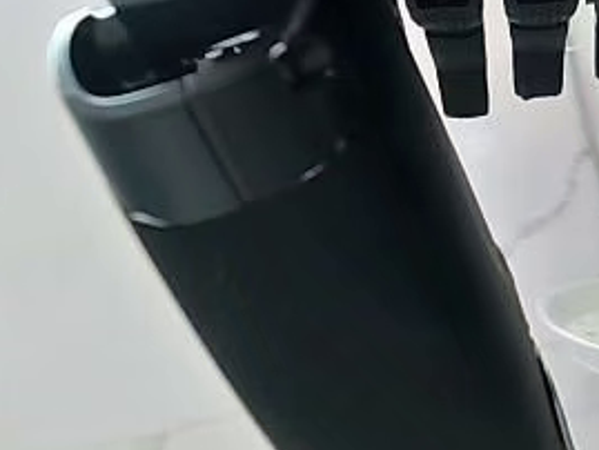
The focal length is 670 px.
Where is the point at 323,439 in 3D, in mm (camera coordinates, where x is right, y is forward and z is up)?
(3, 75, -23)

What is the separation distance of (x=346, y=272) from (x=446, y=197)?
1.2cm

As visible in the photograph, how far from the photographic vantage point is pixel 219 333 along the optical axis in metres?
0.07

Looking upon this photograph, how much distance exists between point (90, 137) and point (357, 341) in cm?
3.1

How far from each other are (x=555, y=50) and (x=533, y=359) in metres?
0.10

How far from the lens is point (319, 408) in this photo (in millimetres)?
73

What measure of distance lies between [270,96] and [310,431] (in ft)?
0.12

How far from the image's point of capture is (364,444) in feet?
0.24

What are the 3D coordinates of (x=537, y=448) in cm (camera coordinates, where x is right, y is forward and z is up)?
(2.7, 7.6, -2.6)

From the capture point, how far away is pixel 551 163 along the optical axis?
2.511 ft

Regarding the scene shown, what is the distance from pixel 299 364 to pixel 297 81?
0.03 metres

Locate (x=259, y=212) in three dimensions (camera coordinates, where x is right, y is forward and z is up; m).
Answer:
(-0.003, 0.062, 0.001)

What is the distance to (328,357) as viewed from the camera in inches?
2.72

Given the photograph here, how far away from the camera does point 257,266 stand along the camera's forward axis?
6.5cm

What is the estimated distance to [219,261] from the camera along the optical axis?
0.07m

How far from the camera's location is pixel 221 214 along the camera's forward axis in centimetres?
6.3

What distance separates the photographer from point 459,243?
0.218 feet
